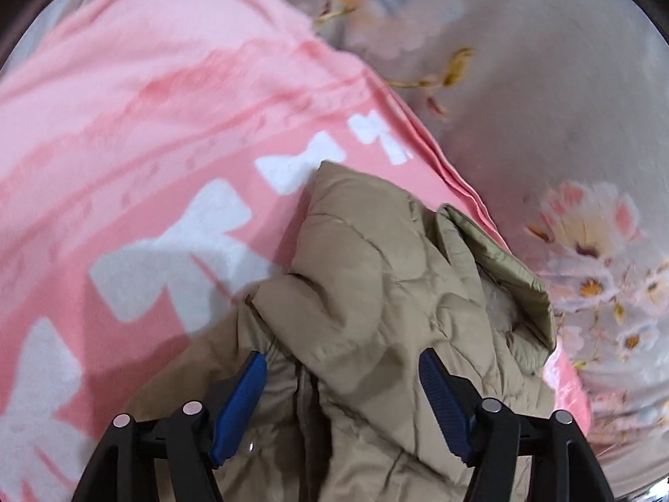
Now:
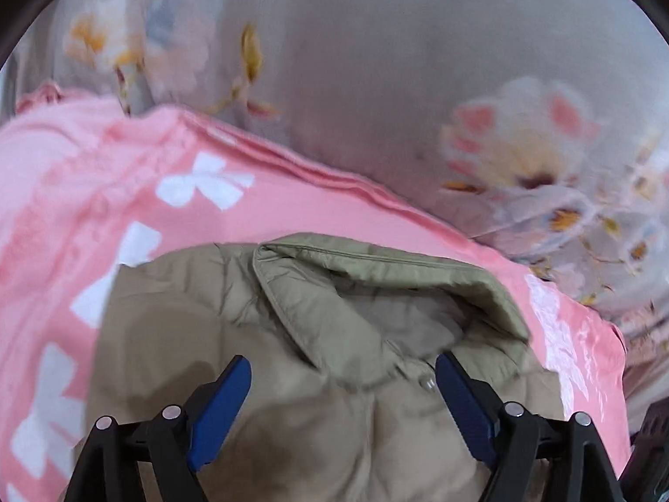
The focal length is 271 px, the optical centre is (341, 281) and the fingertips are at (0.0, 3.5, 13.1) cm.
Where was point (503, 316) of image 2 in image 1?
[547, 324]
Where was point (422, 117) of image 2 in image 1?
[541, 176]
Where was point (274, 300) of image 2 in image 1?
[446, 245]
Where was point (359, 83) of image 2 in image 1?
[516, 134]
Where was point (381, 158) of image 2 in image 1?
[498, 187]
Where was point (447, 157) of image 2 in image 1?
[542, 208]
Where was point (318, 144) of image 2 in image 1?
[462, 154]
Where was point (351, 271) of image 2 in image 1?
[488, 249]
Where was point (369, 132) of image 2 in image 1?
[502, 167]
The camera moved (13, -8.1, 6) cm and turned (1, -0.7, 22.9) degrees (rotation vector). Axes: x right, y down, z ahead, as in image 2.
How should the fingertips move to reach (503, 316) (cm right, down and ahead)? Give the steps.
Same point in image 1: (547, 324)
Lens distortion: too large to triangulate
Depth ≈ 22.0 cm
Right of the camera ≈ 15.3 cm
Down from the camera ≈ 3.3 cm
Offset = (right, down, depth) − fingertips = (15.3, 3.3, 22.0) − (0.0, 3.5, 13.1) = (15.3, -0.2, 8.9) cm
Would the fingertips close on that exact spot? no
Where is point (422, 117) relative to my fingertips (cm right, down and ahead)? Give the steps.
Same point in image 1: (541, 176)
Lens distortion: too large to triangulate
Depth ≈ 23.0 cm
Right of the camera ≈ 8.2 cm
Down from the camera ≈ -16.7 cm
Offset = (right, down, depth) − fingertips = (8.2, -16.7, 23.0) − (0.0, 3.5, 13.1) = (8.2, -20.2, 9.9) cm
Would the fingertips close on that exact spot? no
